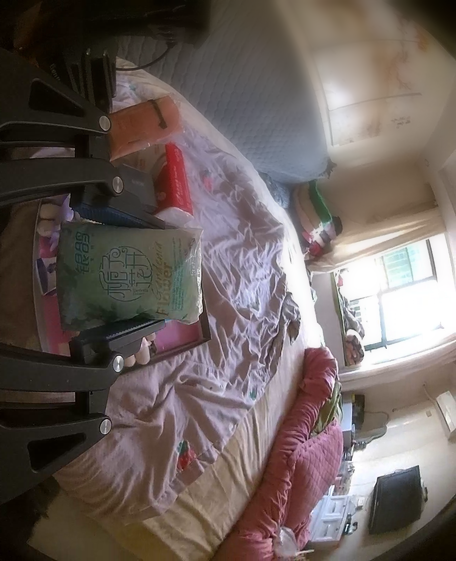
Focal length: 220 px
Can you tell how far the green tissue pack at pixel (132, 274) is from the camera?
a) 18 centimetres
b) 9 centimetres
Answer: b)
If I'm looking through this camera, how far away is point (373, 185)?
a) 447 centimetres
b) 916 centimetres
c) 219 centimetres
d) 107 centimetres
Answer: c)
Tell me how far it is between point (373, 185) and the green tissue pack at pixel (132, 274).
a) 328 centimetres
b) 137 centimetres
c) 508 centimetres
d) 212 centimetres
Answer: a)
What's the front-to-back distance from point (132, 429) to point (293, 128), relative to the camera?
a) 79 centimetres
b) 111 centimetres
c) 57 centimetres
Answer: a)
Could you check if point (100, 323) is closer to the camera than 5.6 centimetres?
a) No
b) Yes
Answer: a)
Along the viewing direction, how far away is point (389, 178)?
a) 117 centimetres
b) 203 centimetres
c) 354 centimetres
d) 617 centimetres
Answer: b)
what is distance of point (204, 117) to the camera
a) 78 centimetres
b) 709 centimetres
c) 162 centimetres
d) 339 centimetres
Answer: a)
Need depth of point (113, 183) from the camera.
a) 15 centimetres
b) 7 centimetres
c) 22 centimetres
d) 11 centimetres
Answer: b)
